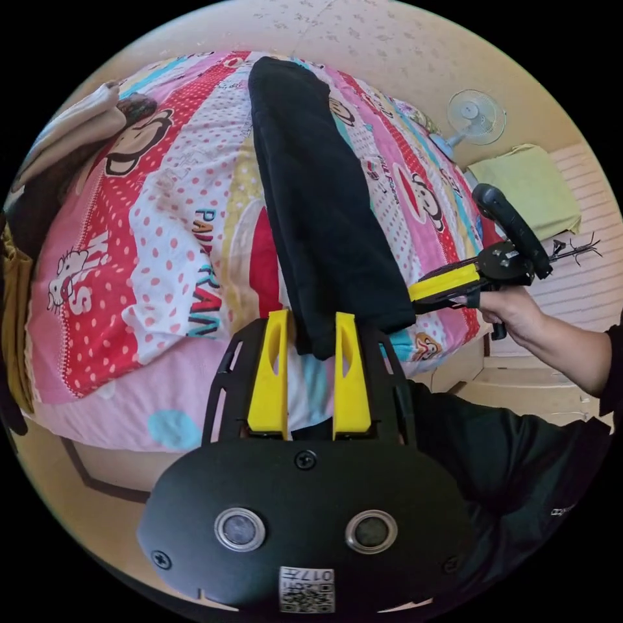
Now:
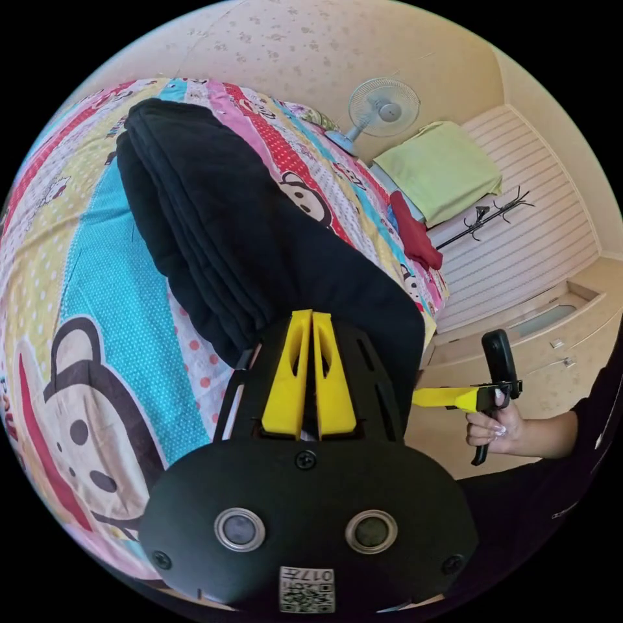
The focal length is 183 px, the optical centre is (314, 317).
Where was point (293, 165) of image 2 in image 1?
[417, 168]
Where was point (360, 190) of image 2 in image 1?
[458, 197]
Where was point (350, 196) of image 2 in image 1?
[451, 200]
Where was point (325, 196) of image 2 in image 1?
[437, 198]
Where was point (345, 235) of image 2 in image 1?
[449, 233]
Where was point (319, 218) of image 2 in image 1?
[433, 213]
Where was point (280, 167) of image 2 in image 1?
[410, 167]
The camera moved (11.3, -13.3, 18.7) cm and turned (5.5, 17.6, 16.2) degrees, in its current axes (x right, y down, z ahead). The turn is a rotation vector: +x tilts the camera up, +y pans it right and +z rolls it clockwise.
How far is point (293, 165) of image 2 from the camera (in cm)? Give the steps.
In image 1: (417, 168)
Lens distortion: too large to triangulate
Estimated depth ≈ 40.4 cm
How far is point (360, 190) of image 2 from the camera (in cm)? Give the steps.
In image 1: (458, 197)
Lens distortion: too large to triangulate
Estimated depth ≈ 68.4 cm
